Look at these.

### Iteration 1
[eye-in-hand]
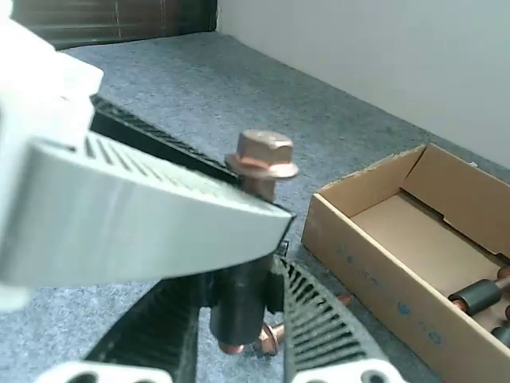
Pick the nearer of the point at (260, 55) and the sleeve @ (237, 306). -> sleeve @ (237, 306)
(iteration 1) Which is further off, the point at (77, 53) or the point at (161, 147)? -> point at (77, 53)

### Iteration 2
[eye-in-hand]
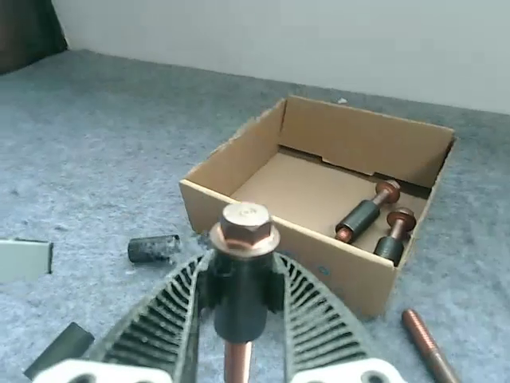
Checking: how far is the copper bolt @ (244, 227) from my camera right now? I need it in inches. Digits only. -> 3.9
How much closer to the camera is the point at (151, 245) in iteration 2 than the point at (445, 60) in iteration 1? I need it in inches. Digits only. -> 6.9
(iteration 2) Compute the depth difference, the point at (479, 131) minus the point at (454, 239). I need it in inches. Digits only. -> 4.2
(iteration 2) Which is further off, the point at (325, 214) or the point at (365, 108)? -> point at (365, 108)
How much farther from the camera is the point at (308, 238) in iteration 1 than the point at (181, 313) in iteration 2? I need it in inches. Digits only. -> 7.3
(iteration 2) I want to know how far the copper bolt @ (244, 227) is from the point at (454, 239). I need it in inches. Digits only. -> 8.5
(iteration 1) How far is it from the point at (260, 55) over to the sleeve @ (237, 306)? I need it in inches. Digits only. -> 23.6
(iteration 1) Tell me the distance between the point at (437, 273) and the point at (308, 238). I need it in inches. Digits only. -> 4.0
